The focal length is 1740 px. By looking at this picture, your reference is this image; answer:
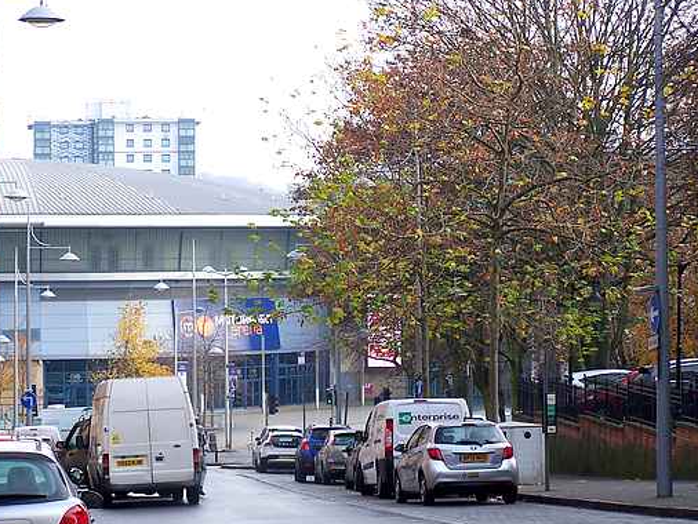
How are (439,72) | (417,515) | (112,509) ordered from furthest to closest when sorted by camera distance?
1. (439,72)
2. (112,509)
3. (417,515)

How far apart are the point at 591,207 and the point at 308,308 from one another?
7.10m

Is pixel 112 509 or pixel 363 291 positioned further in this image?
pixel 363 291

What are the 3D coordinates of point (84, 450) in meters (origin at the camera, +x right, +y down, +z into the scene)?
(-5.72, 4.08, 37.57)

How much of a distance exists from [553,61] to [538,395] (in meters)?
11.6

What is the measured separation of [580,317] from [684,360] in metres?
9.11

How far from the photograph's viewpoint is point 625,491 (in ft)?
102

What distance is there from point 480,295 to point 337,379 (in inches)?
1218

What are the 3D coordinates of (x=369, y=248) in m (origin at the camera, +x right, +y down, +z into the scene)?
(0.44, -0.29, 38.51)

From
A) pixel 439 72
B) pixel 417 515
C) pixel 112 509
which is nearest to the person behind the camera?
pixel 417 515

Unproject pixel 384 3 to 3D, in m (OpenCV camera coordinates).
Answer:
(0.81, -5.98, 40.27)

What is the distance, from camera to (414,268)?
39456mm

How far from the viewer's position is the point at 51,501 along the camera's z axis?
13665 mm

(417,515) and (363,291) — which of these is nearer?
(417,515)

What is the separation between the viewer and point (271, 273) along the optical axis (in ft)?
132

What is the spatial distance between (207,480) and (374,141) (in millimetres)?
12511

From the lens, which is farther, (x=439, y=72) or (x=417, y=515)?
(x=439, y=72)

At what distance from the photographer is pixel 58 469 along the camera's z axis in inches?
557

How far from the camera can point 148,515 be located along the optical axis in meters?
29.1

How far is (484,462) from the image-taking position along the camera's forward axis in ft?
96.6

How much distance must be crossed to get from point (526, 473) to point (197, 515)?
345 inches

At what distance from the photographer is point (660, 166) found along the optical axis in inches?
1074

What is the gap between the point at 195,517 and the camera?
90.4ft
